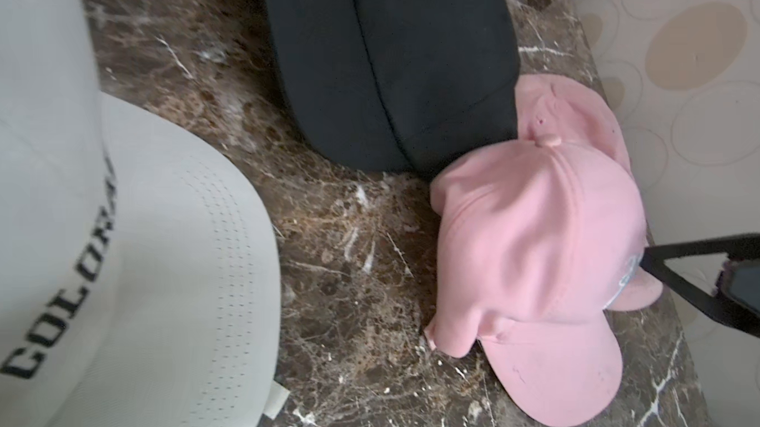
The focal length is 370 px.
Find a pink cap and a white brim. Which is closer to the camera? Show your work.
Pink cap: pixel (537, 204), depth ≈ 21.5 cm
White brim: pixel (163, 405), depth ≈ 15.4 cm
Depths: 15.4 < 21.5
Closer: white brim
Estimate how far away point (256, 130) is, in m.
0.23
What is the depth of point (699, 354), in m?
0.56
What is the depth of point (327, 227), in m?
0.24
